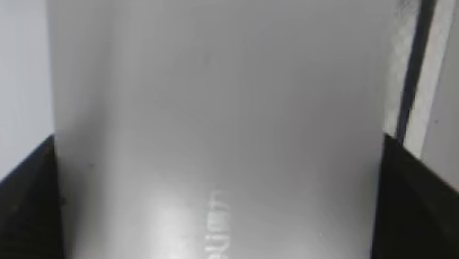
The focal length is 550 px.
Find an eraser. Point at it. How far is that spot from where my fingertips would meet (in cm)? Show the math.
Where the fingertips would meet: at (217, 169), depth ≈ 12.1 cm
Eraser: at (220, 61), depth ≈ 9.5 cm
Ahead = object depth − fingertip depth = 9.5 − 12.1 = -2.6 cm
Right of the fingertips ≈ 0.1 cm
Down from the fingertips ≈ -2.4 cm
Straight-line distance = √(ahead² + right² + down²) = √((-2.6)² + 0.1² + (-2.4)²) = 3.5 cm
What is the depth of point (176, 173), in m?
0.099
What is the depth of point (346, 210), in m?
0.103
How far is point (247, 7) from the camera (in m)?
0.092
